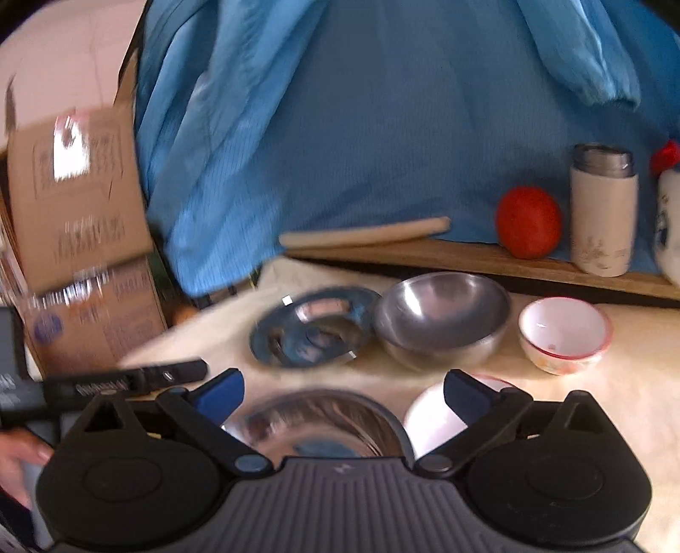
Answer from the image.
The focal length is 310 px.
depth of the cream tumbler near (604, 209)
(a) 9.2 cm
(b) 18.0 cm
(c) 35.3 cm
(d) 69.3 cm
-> b
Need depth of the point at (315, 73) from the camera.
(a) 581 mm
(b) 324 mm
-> b
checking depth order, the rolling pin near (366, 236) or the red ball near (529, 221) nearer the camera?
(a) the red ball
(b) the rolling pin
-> a
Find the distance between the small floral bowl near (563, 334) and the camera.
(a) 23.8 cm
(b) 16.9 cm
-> a
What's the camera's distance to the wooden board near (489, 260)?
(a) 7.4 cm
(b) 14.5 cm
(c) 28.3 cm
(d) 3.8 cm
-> c
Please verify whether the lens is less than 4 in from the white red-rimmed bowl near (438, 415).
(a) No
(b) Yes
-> a
